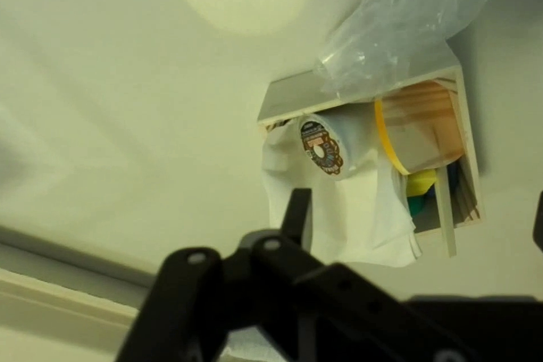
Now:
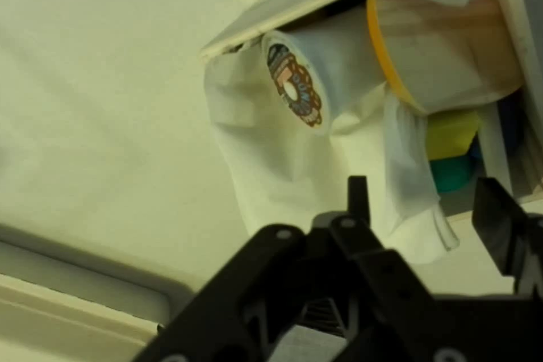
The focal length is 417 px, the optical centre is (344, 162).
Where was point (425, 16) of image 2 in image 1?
[409, 112]
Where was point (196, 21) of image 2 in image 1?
[233, 84]
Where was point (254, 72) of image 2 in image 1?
[290, 135]
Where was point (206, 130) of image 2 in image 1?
[223, 161]
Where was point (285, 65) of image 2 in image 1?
[319, 136]
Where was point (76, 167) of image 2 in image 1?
[99, 183]
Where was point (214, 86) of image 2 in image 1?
[267, 145]
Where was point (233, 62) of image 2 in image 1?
[282, 131]
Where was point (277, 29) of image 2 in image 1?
[315, 113]
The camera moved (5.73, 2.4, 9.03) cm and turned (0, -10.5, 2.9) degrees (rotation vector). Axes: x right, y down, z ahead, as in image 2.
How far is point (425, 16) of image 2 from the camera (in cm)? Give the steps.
Same point in image 1: (409, 112)
Lens distortion: small
With the camera's turn undone = (409, 112) rotated by (0, 10.5, -2.9) degrees = (488, 104)
Disparity in y = 104 - 16 = 88 px
Pixels from centre = 104 - 162 = -58 px
Depth = (focal length * move down - pixels from centre * move ahead) / disparity = (417 * 2.4 - (-58) * 9.03) / 88 = (1000.8 - (-523.74)) / 88 = 1524.54 / 88 = 17.3 cm
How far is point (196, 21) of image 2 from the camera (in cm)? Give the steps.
Same point in image 1: (233, 84)
Lens distortion: small
With the camera's turn undone = (233, 84) rotated by (0, 10.5, -2.9) degrees = (308, 90)
Disparity in x = 308 - 196 = 112 px
Pixels from centre = 308 - 344 = -36 px
Depth = (focal length * move right - pixels from centre * move ahead) / disparity = (417 * 5.73 - (-36) * 9.03) / 112 = (2389.41 - (-325.08)) / 112 = 2714.49 / 112 = 24.2 cm
